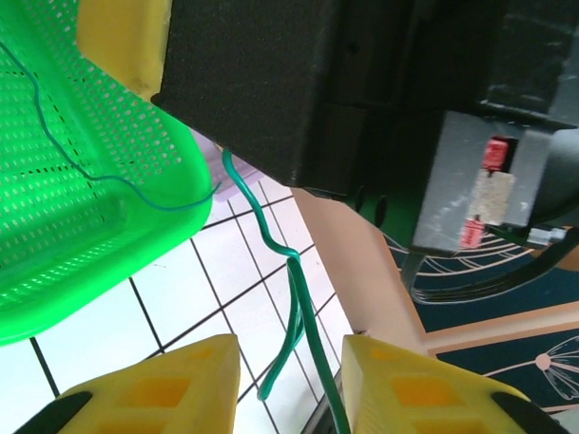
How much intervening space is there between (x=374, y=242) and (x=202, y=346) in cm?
66.3

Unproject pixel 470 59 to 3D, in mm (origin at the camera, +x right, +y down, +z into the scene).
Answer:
(30, -26, 61)

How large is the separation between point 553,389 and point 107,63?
80.2cm

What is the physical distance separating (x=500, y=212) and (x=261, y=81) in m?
0.051

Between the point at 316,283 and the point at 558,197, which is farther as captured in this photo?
the point at 316,283

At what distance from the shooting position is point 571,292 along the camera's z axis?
59.3 centimetres

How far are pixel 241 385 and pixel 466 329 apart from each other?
44.3cm

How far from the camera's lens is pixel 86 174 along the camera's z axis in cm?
36.2

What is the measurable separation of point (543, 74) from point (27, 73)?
42.1 centimetres

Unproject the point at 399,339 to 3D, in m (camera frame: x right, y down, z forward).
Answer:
(0.216, 0.240, 0.738)

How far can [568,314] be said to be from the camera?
0.601m

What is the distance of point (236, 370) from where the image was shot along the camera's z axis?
0.084 metres

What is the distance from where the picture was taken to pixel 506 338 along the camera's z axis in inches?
25.58

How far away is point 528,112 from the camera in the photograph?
0.192 ft

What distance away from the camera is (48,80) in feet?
1.198

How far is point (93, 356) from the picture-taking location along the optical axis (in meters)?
0.317

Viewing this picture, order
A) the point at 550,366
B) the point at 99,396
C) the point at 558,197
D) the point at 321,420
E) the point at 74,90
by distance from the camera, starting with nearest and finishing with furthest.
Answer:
1. the point at 99,396
2. the point at 558,197
3. the point at 74,90
4. the point at 321,420
5. the point at 550,366

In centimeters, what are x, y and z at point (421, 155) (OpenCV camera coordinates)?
(2.3, -1.1, 6.6)

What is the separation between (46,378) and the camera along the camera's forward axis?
0.928ft

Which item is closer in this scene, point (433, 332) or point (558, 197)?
point (558, 197)

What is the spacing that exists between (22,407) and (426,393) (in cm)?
30.9

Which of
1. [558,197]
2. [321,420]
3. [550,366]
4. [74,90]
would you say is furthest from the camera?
[550,366]

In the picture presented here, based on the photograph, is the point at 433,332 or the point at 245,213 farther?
the point at 433,332
